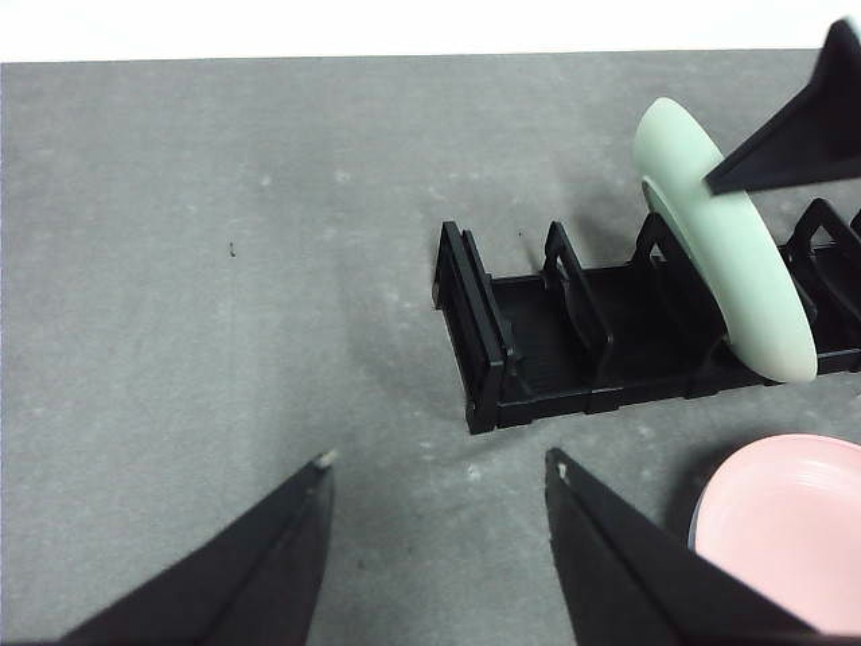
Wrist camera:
1. If the camera swivels sideways, in which direction, right or left, does the pink plate at (778, 512) get centred before it is lost?
Right.
2. If this photo were flipped top-to-bottom, on which side would the pink plate at (778, 512) appear, right or left?
Right.
